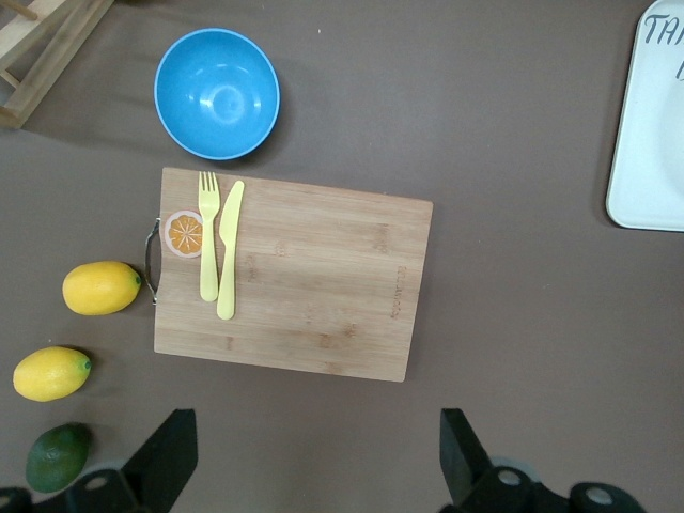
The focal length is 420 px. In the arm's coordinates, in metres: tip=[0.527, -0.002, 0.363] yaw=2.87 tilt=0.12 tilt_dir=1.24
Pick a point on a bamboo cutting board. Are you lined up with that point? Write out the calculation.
Bamboo cutting board: pixel (328, 259)
Going straight down, the gripper lands at: (338, 251)
Gap right in the picture: about -0.012 m
Gap up in the picture: about -0.009 m
Picture right, in the arm's axes = (cos(yaw), sin(yaw)) = (cos(2.87), sin(2.87)) = (-0.963, 0.268)
Picture up, in the arm's axes = (-sin(yaw), cos(yaw)) = (-0.268, -0.963)
Move = gap right * picture right + gap up * picture up = -0.012 * (-0.963, 0.268) + (-0.009) * (-0.268, -0.963) = (0.014, 0.005) m
New position = tip + move = (0.527, -0.002) + (0.014, 0.005) = (0.541, 0.003) m
Length of the move = sqrt(0.014^2 + 0.005^2) = 0.015 m
Lined up (within 0.02 m)? 0.015 < 0.02, so yes
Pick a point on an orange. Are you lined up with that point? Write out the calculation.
Orange: pixel (184, 224)
Going straight down, the gripper lands at: (338, 251)
Gap right in the picture: about -0.187 m
Gap up in the picture: about 0.038 m
Picture right, in the arm's axes = (cos(yaw), sin(yaw)) = (cos(2.87), sin(2.87)) = (-0.963, 0.268)
Picture up, in the arm's axes = (-sin(yaw), cos(yaw)) = (-0.268, -0.963)
Move = gap right * picture right + gap up * picture up = -0.187 * (-0.963, 0.268) + 0.038 * (-0.268, -0.963) = (0.170, -0.087) m
New position = tip + move = (0.527, -0.002) + (0.170, -0.087) = (0.697, -0.089) m
Length of the move = sqrt(0.170^2 + (-0.087)^2) = 0.191 m
Lined up (within 0.02 m)? 0.191 >= 0.02, so no
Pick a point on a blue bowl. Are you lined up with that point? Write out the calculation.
Blue bowl: pixel (217, 91)
Going straight down, the gripper lands at: (338, 251)
Gap right in the picture: about -0.137 m
Gap up in the picture: about 0.192 m
Picture right, in the arm's axes = (cos(yaw), sin(yaw)) = (cos(2.87), sin(2.87)) = (-0.963, 0.268)
Picture up, in the arm's axes = (-sin(yaw), cos(yaw)) = (-0.268, -0.963)
Move = gap right * picture right + gap up * picture up = -0.137 * (-0.963, 0.268) + 0.192 * (-0.268, -0.963) = (0.080, -0.222) m
New position = tip + move = (0.527, -0.002) + (0.080, -0.222) = (0.607, -0.224) m
Length of the move = sqrt(0.080^2 + (-0.222)^2) = 0.236 m
Lined up (within 0.02 m)? 0.236 >= 0.02, so no
